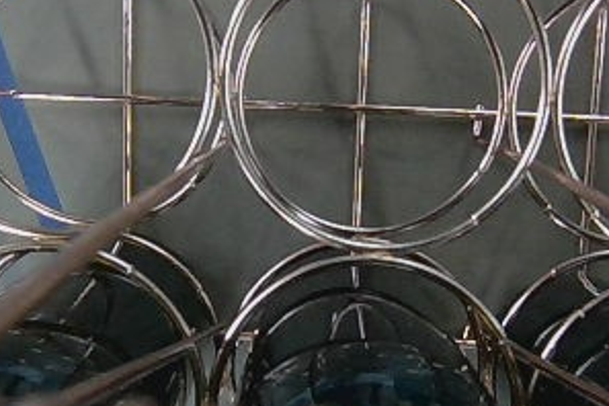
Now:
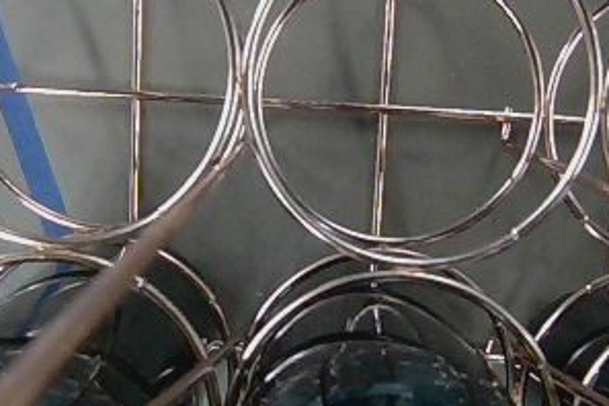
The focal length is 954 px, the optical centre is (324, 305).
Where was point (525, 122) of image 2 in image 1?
[492, 118]
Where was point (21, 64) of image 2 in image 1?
[18, 72]
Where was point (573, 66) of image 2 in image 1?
[533, 65]
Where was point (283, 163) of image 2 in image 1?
[266, 160]
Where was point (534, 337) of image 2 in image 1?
[501, 318]
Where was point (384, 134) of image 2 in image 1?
[362, 132]
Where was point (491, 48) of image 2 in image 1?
[461, 50]
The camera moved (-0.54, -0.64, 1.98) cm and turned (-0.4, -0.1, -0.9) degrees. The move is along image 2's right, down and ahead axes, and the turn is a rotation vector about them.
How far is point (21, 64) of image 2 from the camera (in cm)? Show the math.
Match in image 1: (18, 72)
Lens distortion: small
With the camera's turn undone = (18, 72) rotated by (0.4, 0.1, 0.9) degrees = (23, 60)
Parallax in y = 60 − 64 = -4 px, too small to triangulate
Estimated depth ≈ 33.8 cm
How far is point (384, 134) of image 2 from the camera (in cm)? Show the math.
Match in image 1: (362, 132)
Lens distortion: small
With the camera's turn undone = (362, 132) rotated by (0.4, 0.1, 0.9) degrees = (366, 126)
Parallax in x = 366 − 384 = -18 px
Pixels from centre = 366 − 324 = 42 px
Depth = (focal length × move right − pixels from centre × move ahead) ÷ parallax = (954 × (-0.54) − 42 × 1.98) ÷ (-18) = (-515.16 − 83.16) ÷ (-18) = -598.32 ÷ (-18) = 33.2 cm
